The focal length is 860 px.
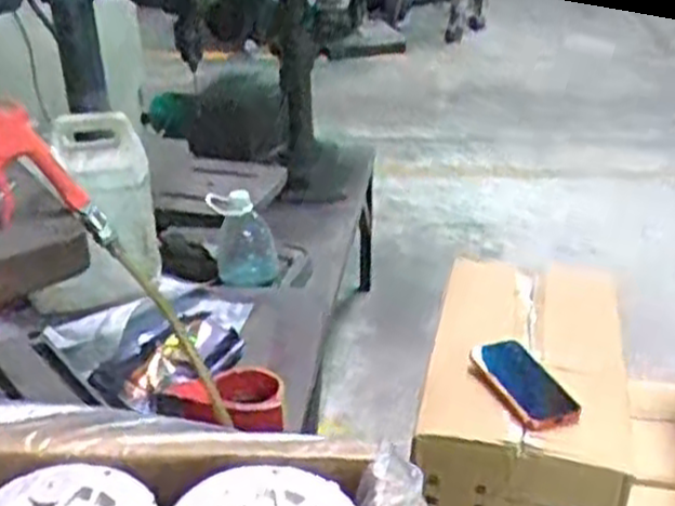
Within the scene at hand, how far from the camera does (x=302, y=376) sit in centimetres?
147.4

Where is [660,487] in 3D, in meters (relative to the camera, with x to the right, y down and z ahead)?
(0.443, 0.322, 1.175)

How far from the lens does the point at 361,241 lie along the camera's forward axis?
99.35 inches

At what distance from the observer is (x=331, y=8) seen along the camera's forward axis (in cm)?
202.5

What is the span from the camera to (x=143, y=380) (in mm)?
1031

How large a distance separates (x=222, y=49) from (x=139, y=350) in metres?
1.378

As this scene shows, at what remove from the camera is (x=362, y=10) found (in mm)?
2072

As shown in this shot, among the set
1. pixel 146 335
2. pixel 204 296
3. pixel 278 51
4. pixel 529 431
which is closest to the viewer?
pixel 529 431

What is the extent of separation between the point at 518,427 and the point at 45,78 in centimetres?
151.3

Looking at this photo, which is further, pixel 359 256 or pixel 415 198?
pixel 415 198

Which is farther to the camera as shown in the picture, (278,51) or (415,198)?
(415,198)

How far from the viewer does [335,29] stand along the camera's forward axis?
2.119 metres

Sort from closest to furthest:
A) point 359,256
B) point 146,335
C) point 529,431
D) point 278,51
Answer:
point 529,431, point 146,335, point 278,51, point 359,256

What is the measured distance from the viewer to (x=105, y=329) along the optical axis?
1092 mm

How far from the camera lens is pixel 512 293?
3.845 ft

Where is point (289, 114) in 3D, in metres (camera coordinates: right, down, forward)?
(-0.120, -0.345, 2.129)

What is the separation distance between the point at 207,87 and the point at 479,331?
5.074ft

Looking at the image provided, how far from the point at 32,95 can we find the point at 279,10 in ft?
2.063

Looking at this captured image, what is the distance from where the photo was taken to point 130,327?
1119mm

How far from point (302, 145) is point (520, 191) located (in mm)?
663

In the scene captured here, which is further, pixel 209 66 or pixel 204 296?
pixel 209 66

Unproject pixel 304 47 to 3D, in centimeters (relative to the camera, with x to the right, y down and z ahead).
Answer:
(-8.1, -50.3, 210.0)

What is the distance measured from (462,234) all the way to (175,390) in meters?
1.736
